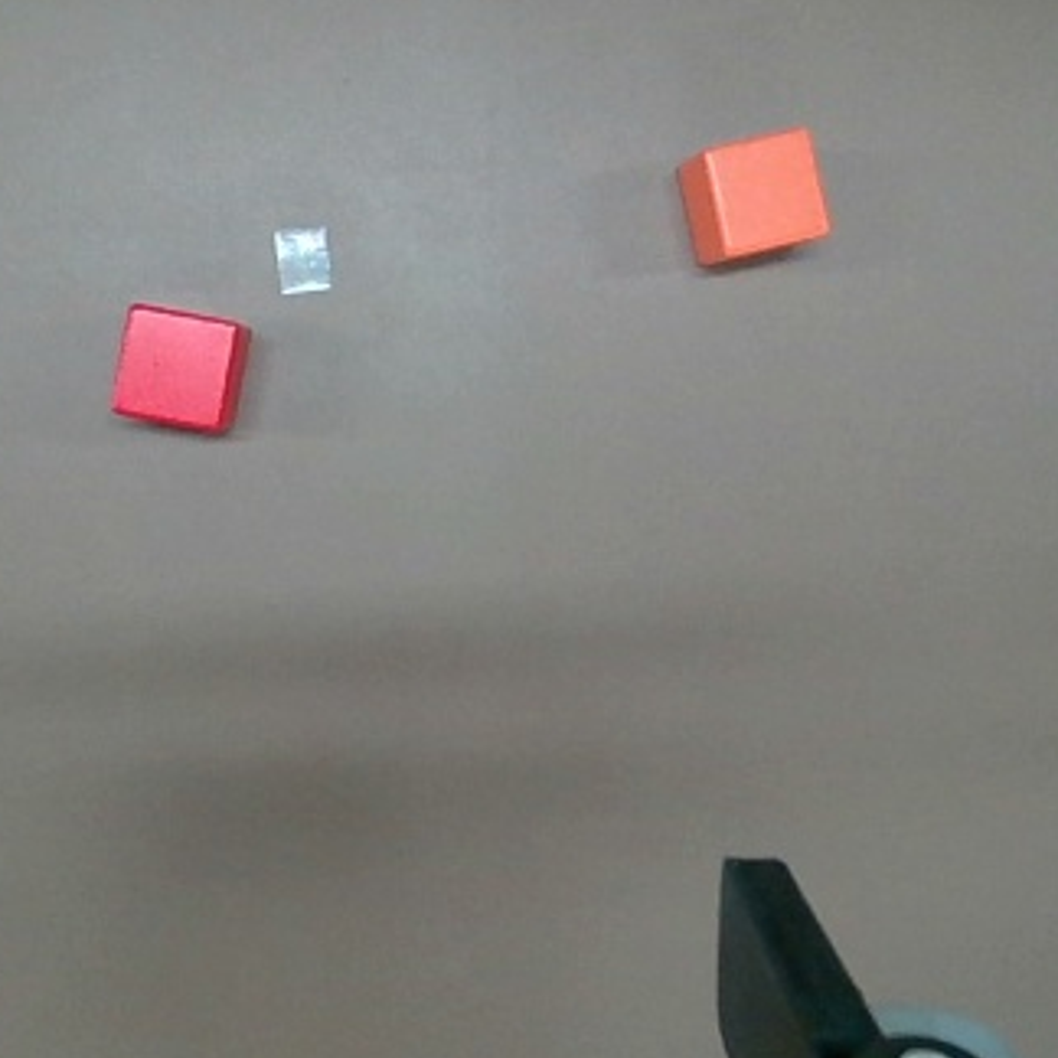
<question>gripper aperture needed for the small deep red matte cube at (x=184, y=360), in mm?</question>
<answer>54 mm</answer>
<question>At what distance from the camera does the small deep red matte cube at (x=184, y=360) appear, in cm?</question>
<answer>55 cm</answer>
